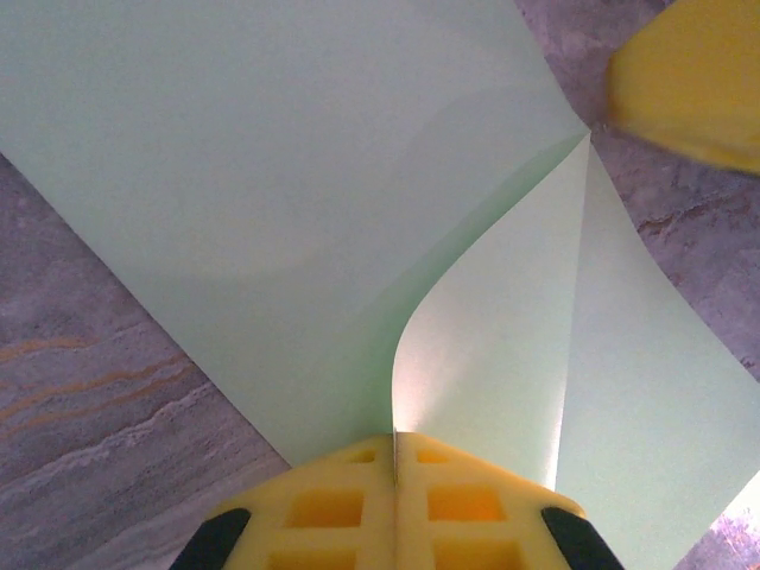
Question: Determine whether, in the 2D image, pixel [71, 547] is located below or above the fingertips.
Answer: Pixel [71, 547] appears below the fingertips in the 2D image.

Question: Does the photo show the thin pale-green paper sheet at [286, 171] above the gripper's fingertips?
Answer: Yes.

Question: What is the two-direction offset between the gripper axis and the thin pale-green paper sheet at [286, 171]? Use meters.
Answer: You'd move 0.020m to the left and 0.054m up.

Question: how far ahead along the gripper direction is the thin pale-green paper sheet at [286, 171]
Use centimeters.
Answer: That'd be 1.7cm.

